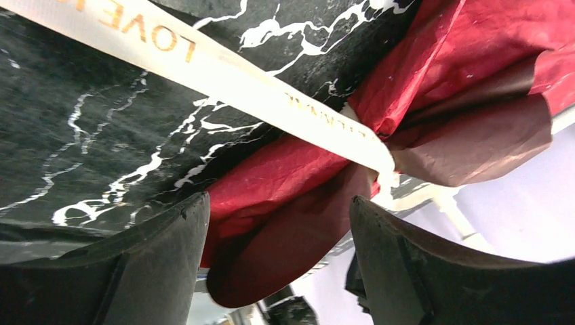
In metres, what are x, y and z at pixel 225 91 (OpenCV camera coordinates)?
(-0.025, -0.033, 0.131)

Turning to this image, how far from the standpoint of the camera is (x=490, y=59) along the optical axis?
0.176 m

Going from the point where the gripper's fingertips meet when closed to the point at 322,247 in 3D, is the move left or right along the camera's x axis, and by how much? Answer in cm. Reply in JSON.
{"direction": "right", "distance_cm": 2.7}

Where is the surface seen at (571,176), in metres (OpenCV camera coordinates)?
(0.661, 0.025, 0.661)

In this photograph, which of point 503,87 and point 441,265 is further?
point 503,87

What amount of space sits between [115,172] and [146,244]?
0.118m

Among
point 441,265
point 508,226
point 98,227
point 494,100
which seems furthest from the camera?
point 508,226

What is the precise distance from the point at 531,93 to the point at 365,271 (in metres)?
0.157

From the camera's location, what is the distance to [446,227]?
73.3 cm

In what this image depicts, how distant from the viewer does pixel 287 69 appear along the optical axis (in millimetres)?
170

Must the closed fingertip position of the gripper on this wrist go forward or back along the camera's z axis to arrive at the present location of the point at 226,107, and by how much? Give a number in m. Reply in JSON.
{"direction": "forward", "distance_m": 0.025}

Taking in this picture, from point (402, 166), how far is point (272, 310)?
425 millimetres

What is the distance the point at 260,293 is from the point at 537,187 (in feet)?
2.589

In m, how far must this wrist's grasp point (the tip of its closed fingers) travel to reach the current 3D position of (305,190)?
0.059

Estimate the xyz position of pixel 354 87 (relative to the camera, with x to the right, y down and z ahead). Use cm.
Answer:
(5.2, -5.6, 21.0)

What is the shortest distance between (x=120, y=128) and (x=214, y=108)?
0.051m

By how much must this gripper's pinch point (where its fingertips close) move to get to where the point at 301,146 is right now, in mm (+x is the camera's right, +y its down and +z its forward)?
(15, -30, 44)

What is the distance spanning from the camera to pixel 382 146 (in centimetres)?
19.0

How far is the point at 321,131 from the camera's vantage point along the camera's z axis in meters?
0.160

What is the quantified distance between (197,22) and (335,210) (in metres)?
0.131

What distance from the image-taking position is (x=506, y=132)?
0.174 m

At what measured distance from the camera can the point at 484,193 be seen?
725mm

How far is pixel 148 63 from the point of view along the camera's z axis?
11.5 cm

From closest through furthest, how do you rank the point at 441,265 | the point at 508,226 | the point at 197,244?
the point at 441,265 < the point at 197,244 < the point at 508,226

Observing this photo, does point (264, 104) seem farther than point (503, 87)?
No

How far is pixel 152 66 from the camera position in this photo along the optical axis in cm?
11.6
